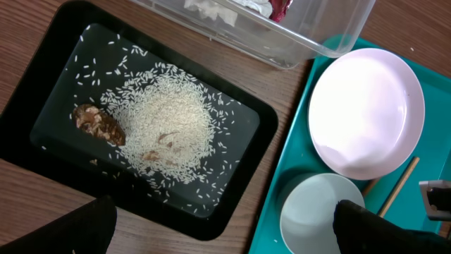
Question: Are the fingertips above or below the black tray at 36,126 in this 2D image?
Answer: In the 2D image, the fingertips are below the black tray at 36,126.

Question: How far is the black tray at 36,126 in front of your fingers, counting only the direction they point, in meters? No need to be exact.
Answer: 0.17 m along the approach axis.

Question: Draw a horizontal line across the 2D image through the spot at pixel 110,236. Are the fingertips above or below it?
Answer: In the 2D image, the fingertips are above the spot at pixel 110,236.

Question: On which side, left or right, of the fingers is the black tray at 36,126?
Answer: Left for the black tray at 36,126.

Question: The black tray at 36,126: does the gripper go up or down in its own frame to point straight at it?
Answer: The gripper should go down.

